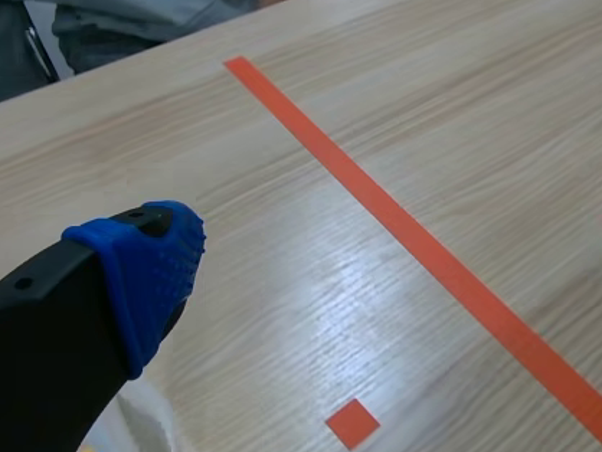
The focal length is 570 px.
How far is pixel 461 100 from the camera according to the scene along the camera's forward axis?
442 millimetres

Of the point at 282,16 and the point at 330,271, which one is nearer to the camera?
the point at 330,271

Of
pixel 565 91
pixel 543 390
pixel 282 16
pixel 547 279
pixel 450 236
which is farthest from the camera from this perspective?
pixel 282 16

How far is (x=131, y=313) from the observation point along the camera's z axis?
10.0 centimetres

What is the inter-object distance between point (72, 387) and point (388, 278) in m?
0.27

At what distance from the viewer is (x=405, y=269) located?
34.2 centimetres

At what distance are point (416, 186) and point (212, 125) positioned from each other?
16.8 cm

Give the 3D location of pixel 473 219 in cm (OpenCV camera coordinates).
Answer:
(11.2, -0.4, 36.1)

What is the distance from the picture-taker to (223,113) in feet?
1.50

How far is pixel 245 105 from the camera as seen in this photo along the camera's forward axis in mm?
460

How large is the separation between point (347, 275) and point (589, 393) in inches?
5.77

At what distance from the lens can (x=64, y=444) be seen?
0.289ft

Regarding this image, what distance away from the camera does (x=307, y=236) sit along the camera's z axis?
1.200 ft

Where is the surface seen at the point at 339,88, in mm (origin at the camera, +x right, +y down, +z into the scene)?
(32, -114, 465)

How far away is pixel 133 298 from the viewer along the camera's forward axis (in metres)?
0.10

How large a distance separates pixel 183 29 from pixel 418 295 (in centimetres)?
53.4

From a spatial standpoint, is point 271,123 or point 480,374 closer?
point 480,374

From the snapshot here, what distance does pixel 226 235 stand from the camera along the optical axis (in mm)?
373

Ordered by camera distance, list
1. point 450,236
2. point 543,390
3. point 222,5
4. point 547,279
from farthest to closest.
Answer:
point 222,5, point 450,236, point 547,279, point 543,390

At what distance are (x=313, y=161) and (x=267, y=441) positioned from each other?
0.653 ft

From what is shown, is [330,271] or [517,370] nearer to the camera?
[517,370]

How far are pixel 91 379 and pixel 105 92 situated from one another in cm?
43.6

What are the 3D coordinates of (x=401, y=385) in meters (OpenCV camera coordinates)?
(0.052, 0.083, 0.295)
